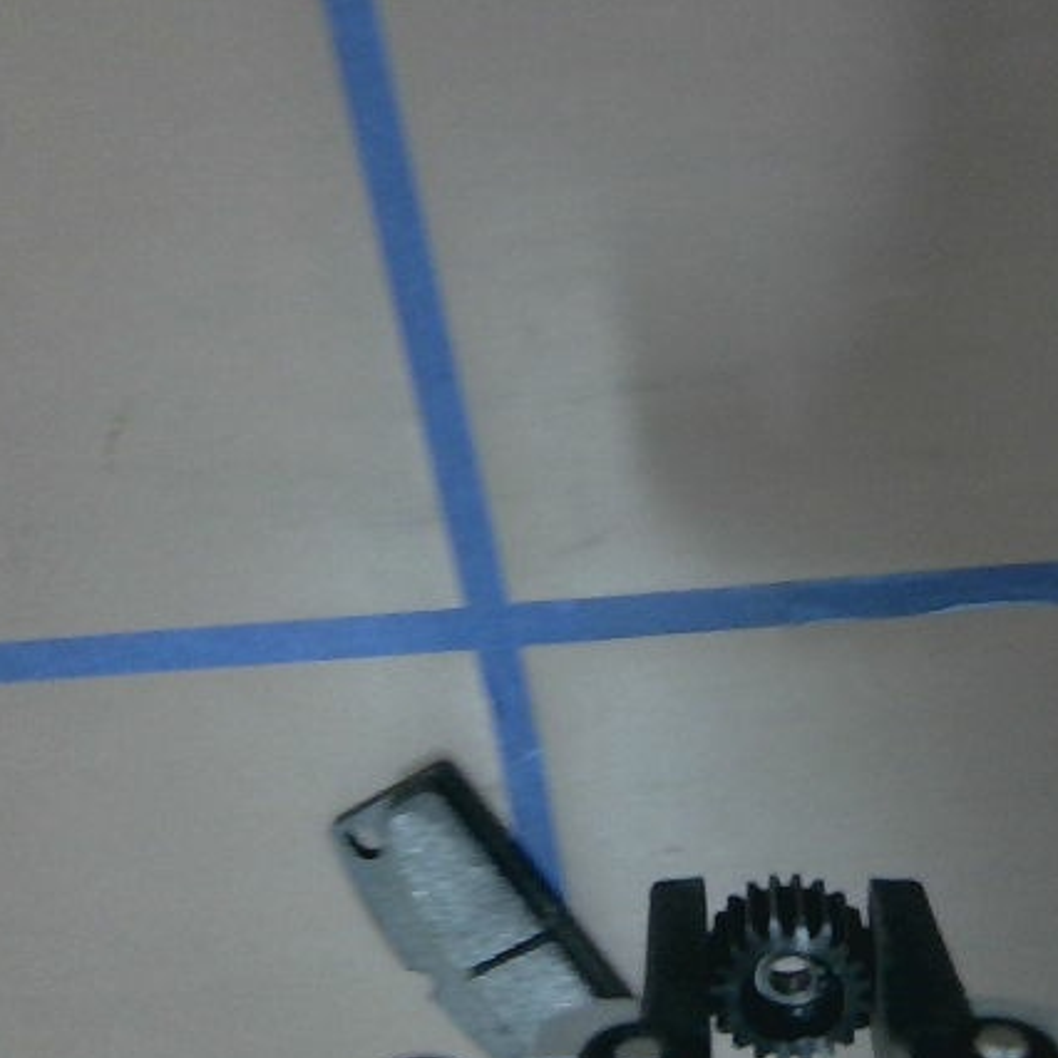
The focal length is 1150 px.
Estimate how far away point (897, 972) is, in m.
0.133
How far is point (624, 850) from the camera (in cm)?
27.6
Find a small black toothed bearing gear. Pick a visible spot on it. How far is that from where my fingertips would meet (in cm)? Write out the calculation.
Where the fingertips would meet: at (786, 951), depth ~ 16.0 cm
Small black toothed bearing gear: at (793, 949), depth ~ 14.0 cm
Forward = object depth - fingertip depth = 14.0 - 16.0 = -2.0 cm
Right of the fingertips ~ -0.1 cm
Down from the fingertips ~ -0.7 cm
Total distance = sqrt(forward**2 + right**2 + down**2) = sqrt((-2.0)**2 + (-0.1)**2 + (-0.7)**2) = 2.1 cm
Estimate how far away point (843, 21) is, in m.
0.220
